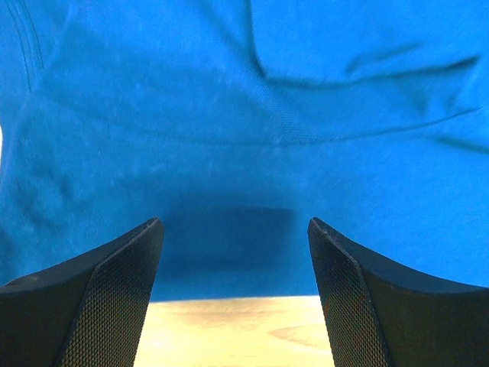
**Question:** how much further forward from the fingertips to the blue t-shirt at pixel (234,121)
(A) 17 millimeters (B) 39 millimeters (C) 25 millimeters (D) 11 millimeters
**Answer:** B

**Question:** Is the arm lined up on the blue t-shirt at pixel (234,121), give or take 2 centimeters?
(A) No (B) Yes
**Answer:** A

